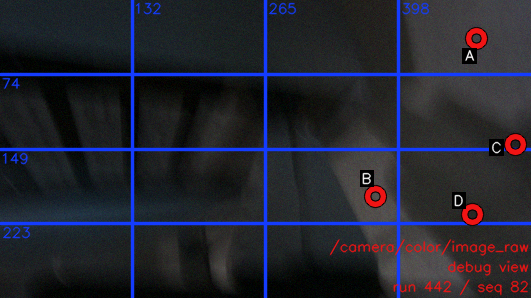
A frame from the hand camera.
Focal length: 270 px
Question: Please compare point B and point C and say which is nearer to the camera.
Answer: point C

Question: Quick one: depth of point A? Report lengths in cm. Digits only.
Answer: 9.6

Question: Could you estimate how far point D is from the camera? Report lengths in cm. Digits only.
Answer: 9.9

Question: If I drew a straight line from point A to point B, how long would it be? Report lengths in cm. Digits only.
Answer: 7.9

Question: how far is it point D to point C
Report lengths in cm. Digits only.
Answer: 2.9

